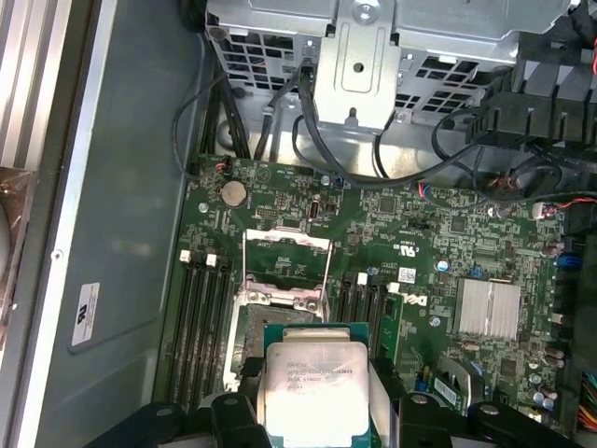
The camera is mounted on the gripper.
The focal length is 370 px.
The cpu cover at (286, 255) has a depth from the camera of 30 centimeters.
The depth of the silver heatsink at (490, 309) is 28 centimeters.
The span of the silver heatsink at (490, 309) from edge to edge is 5 centimeters.
